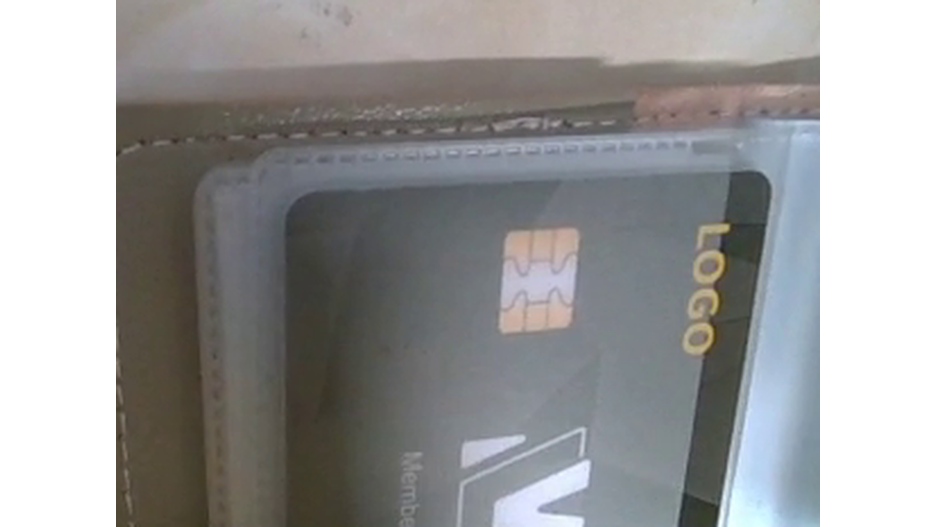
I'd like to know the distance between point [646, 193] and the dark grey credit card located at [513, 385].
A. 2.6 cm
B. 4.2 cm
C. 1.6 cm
A. 2.6 cm
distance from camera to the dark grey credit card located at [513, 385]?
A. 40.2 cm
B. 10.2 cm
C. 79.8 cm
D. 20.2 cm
B. 10.2 cm
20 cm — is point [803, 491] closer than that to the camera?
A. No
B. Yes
B. Yes
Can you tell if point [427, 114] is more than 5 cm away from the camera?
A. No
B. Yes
B. Yes
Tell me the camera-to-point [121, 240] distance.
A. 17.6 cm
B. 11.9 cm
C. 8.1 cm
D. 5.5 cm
C. 8.1 cm
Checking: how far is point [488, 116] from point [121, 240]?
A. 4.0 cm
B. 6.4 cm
A. 4.0 cm
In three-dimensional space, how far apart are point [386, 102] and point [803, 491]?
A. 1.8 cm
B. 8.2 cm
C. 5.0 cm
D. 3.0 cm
B. 8.2 cm
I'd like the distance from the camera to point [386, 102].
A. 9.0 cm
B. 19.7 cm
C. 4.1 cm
A. 9.0 cm
